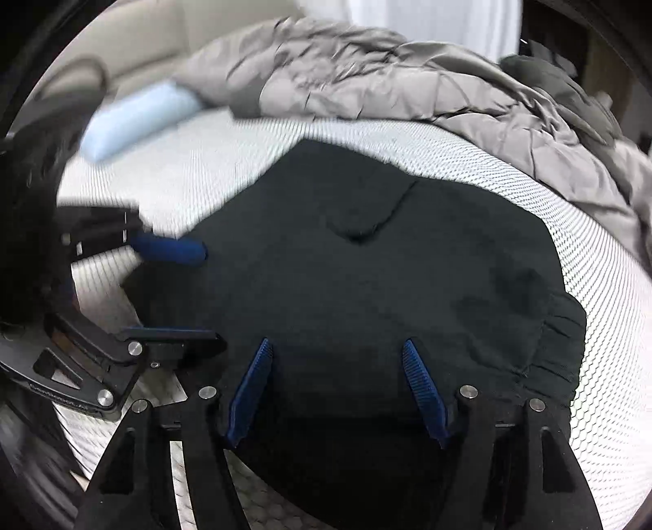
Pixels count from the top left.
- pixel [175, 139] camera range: 41.1 cm
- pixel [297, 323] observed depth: 13.6 cm
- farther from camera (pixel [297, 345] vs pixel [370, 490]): pixel [297, 345]
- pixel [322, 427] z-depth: 10.5 cm
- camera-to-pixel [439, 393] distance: 7.3 cm
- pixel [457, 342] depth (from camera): 12.4 cm
